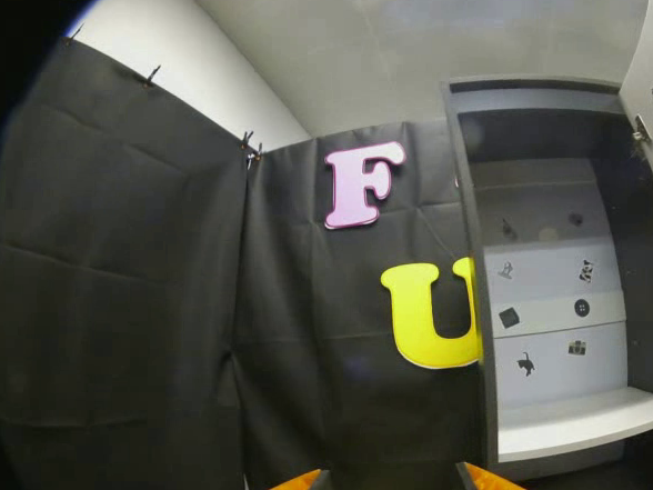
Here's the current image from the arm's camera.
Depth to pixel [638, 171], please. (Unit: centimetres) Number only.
48.0
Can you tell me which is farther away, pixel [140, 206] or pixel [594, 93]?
pixel [140, 206]
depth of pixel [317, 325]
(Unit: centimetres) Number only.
109.7
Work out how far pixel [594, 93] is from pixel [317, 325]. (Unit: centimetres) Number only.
103.8
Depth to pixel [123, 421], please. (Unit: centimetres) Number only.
75.7
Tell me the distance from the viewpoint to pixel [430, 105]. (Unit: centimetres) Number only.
294.0
